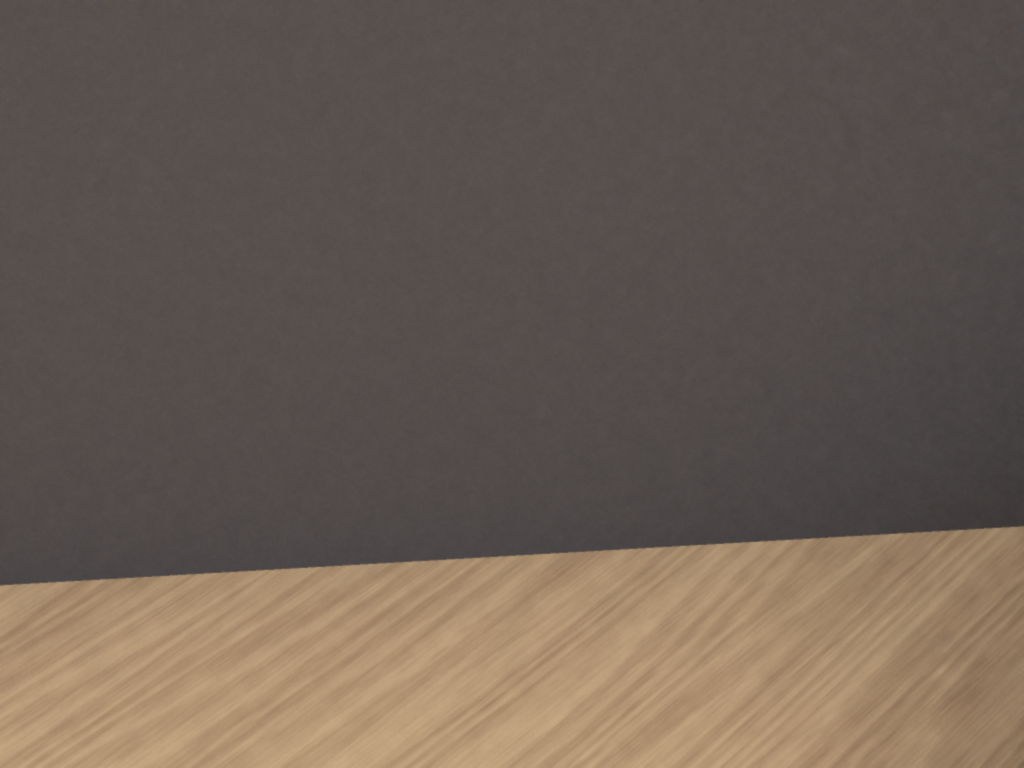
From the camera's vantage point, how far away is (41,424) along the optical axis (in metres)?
0.411

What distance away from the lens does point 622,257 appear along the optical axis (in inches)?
15.34

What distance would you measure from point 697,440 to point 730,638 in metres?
0.052

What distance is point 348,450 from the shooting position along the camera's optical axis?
428 millimetres

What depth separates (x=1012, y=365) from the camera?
0.428m

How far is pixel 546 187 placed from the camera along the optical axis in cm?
37.3

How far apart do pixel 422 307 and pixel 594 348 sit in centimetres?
4.3

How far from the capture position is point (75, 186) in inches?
14.20

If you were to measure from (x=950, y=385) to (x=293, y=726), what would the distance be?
179 millimetres

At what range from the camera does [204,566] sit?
45.6cm

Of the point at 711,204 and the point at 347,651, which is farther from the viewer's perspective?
the point at 347,651

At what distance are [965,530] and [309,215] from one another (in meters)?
0.207

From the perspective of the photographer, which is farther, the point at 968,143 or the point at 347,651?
the point at 347,651

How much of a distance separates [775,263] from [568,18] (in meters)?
0.084

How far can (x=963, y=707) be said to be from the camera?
1.434 feet

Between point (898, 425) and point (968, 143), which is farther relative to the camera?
point (898, 425)

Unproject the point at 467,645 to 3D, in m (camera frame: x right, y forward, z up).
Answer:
(-0.011, 0.445, -0.065)

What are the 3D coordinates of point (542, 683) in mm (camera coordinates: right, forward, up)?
(7, 438, -74)

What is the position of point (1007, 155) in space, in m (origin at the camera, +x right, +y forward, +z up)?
(0.105, 0.379, 0.049)

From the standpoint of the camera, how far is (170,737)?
42.5cm

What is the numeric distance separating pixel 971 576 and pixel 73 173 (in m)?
0.251
